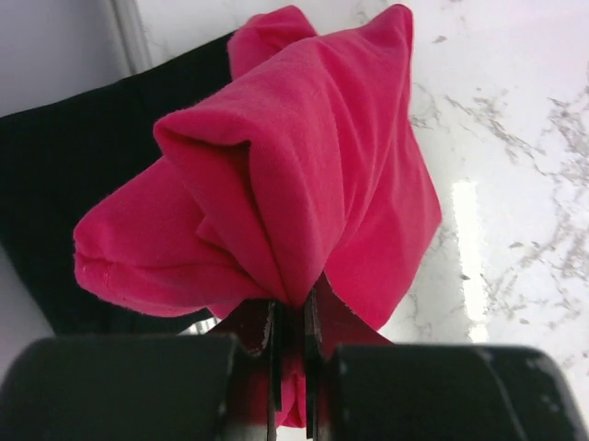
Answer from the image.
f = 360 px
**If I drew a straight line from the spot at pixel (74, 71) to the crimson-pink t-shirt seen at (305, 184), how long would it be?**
13.2 in

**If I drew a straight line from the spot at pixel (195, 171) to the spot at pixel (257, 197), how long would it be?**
0.7 in

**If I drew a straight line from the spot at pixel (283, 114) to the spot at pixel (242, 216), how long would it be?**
1.2 in

